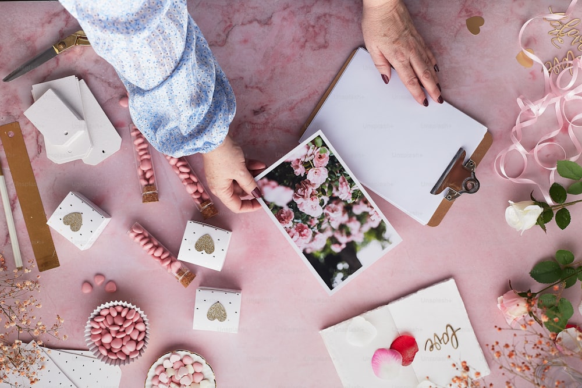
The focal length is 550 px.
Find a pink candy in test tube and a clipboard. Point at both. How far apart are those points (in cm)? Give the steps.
Pink candy in test tube: at (144, 166), depth ≈ 79.6 cm
Clipboard: at (400, 140), depth ≈ 78.6 cm
Offset in the image plane ≈ 37.1 cm
Depth offset = 79.6 − 78.6 = 1.0 cm
Distance = √(offset in the image plane² + depth offset²) = √(37.1² + 1.0²) = 37.1 cm
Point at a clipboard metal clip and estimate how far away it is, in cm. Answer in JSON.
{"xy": [457, 178], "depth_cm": 77.5}
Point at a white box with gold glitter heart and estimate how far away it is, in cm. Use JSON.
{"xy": [78, 220], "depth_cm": 77.8}
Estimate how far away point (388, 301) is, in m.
0.808
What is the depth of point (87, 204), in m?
0.782
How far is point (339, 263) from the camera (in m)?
0.781
